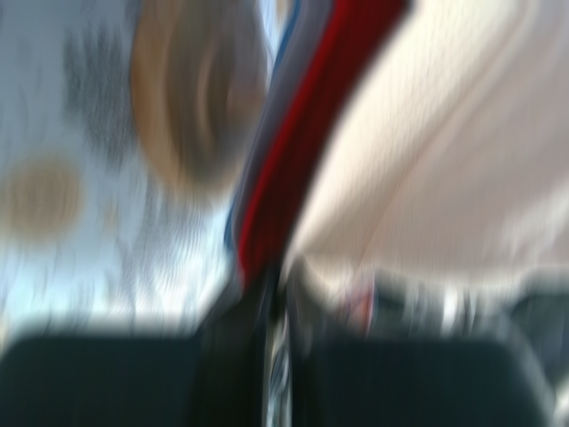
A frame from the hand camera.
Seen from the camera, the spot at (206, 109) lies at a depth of 0.209 meters.
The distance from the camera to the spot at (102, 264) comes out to 0.186 meters.
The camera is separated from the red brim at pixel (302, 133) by 0.132 meters.
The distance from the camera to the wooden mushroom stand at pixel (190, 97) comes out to 0.197 meters.
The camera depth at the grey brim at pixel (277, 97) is 0.126 meters.
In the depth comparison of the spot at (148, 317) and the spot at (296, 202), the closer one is the spot at (296, 202).
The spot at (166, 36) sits 0.176 meters from the camera.
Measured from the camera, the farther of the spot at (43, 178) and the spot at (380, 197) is the spot at (380, 197).
